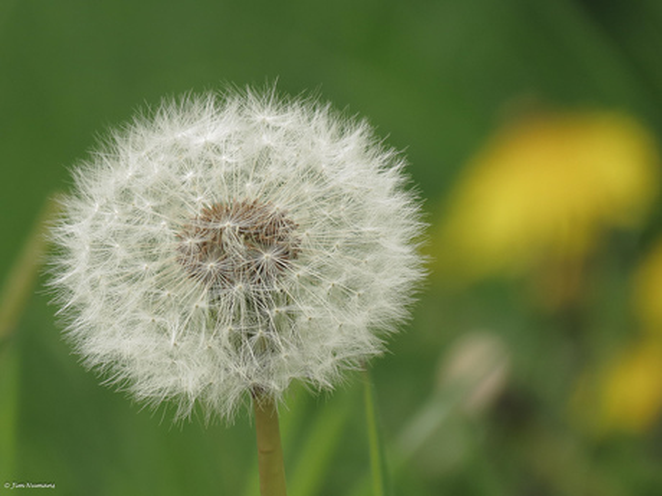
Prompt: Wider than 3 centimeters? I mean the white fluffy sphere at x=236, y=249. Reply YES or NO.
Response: YES

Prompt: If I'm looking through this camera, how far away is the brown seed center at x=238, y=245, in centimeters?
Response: Looks like 17 centimeters.

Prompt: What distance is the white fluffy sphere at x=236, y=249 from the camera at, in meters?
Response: 0.17 meters from the camera.

